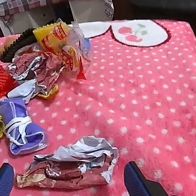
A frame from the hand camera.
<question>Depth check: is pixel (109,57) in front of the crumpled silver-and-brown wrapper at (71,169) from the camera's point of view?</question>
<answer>nope</answer>
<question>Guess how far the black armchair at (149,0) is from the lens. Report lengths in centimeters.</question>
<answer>123.6 centimeters</answer>
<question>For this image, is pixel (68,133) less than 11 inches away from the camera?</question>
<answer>yep</answer>
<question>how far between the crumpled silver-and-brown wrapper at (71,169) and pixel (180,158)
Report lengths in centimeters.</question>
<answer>9.4 centimeters</answer>
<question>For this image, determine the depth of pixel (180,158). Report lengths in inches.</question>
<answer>5.6 inches</answer>
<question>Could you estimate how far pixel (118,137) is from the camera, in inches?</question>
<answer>6.7 inches</answer>
